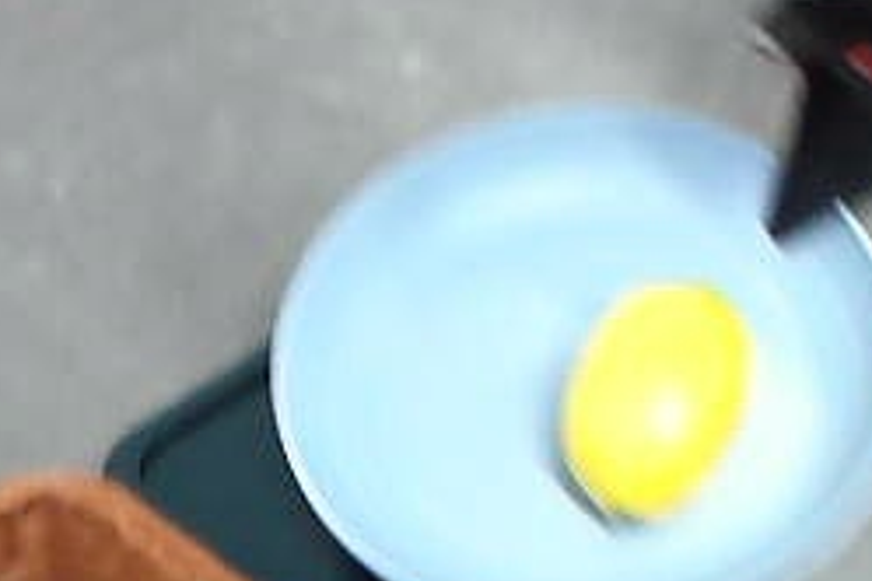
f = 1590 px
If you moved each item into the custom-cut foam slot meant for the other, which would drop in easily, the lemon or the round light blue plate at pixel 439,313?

the lemon

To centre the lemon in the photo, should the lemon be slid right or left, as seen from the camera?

left

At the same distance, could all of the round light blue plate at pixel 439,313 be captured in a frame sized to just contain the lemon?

no

